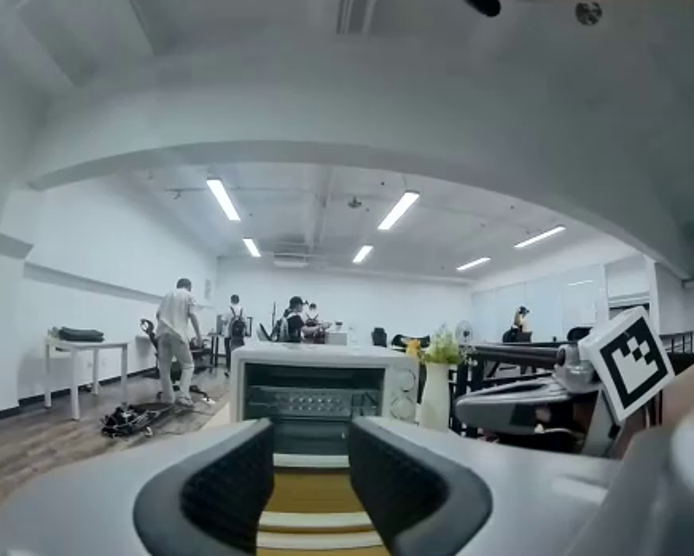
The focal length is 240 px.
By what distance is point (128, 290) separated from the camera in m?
2.743

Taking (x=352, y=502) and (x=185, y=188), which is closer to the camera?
(x=352, y=502)

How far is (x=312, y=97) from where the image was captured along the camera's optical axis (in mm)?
1409

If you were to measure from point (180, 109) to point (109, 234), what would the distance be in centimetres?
232.9

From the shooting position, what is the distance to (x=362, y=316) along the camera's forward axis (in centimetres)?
532.1

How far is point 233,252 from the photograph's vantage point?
522.7 centimetres

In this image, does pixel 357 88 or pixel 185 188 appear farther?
pixel 185 188

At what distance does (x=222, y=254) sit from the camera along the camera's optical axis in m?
5.175

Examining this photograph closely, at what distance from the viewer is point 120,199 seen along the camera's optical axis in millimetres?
2429

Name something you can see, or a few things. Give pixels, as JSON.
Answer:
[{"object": "lowered door", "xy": [314, 526]}, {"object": "oven", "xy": [314, 394]}]

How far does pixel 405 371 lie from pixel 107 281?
3735 millimetres

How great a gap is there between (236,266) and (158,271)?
6.114ft

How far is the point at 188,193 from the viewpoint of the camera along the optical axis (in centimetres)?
339.4

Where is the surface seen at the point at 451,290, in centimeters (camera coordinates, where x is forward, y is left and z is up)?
(575.0, -255.7, -27.8)

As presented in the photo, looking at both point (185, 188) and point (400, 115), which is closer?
point (400, 115)

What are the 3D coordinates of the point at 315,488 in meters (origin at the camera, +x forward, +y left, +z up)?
(0.379, 0.051, -0.426)

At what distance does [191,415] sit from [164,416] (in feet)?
0.992

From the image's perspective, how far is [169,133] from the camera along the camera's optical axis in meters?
1.195
